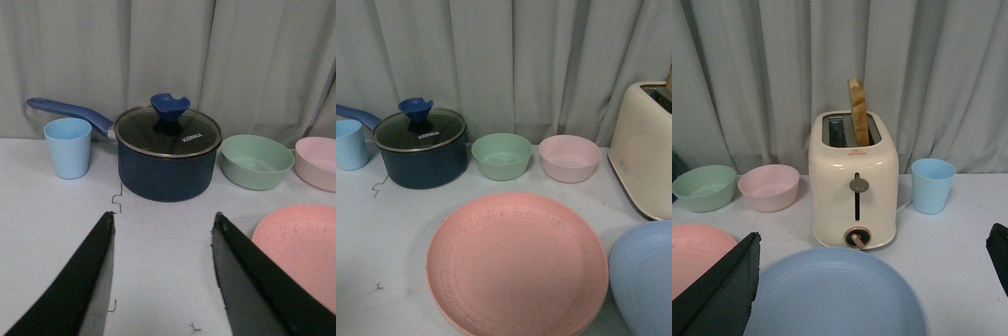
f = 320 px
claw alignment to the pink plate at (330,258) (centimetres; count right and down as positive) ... (24.5, 25.2)
